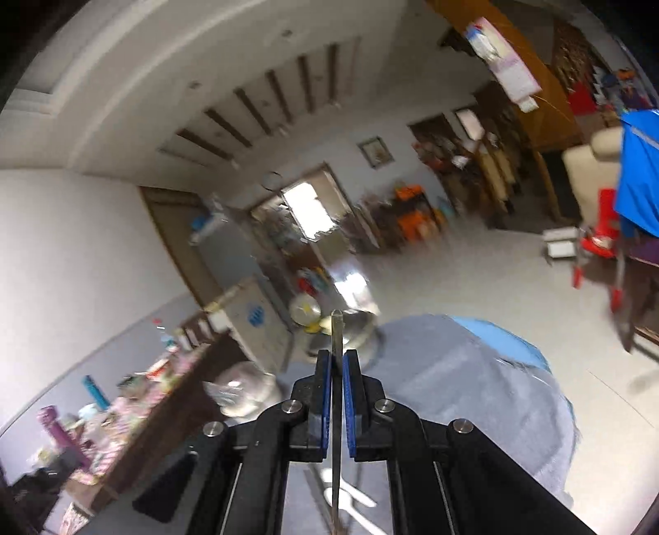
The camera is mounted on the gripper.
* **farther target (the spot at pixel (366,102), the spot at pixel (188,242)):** the spot at pixel (366,102)
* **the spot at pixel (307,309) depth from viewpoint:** 2.8 m
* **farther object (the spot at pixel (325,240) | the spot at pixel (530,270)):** the spot at pixel (325,240)
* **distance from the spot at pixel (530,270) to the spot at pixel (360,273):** 2.9 m
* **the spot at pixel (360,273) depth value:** 4.2 m
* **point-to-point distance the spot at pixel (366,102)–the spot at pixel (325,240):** 3.0 m
